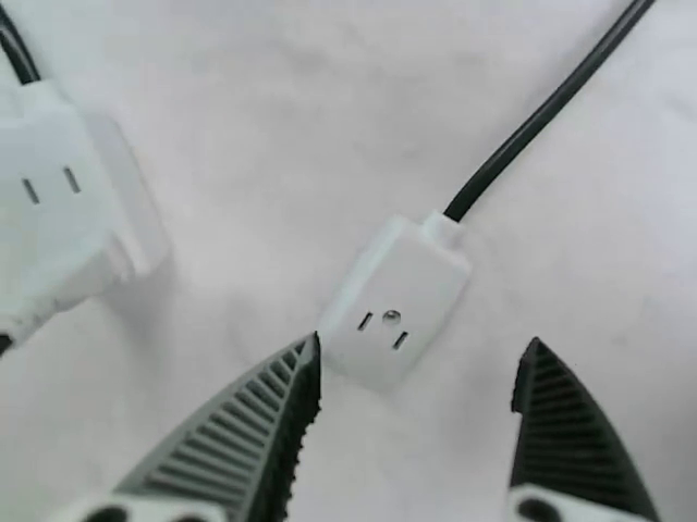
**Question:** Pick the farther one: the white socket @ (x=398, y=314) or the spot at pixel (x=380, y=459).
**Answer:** Looking at the white socket @ (x=398, y=314) and the spot at pixel (x=380, y=459), the one further back is the spot at pixel (x=380, y=459).

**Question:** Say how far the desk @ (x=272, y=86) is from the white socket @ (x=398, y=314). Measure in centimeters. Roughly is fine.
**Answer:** Taking depth into account, the desk @ (x=272, y=86) and the white socket @ (x=398, y=314) are 7 cm apart.

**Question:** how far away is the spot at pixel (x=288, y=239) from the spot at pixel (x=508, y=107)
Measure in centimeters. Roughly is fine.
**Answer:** The spot at pixel (x=508, y=107) and the spot at pixel (x=288, y=239) sit about 7 cm from each other.

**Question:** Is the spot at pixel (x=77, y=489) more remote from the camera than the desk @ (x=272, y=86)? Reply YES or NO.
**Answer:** YES.

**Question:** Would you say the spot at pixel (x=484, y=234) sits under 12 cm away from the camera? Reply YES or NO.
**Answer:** NO.

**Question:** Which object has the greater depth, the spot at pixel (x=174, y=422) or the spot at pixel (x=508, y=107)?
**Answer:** Of the spot at pixel (x=174, y=422) and the spot at pixel (x=508, y=107), the camera is farther from the spot at pixel (x=174, y=422).

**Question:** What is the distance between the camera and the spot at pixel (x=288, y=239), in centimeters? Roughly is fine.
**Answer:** The distance between the lens and the spot at pixel (x=288, y=239) is 15 cm.

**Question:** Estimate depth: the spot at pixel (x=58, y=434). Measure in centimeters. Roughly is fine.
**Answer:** The depth at the spot at pixel (x=58, y=434) is 18 cm.

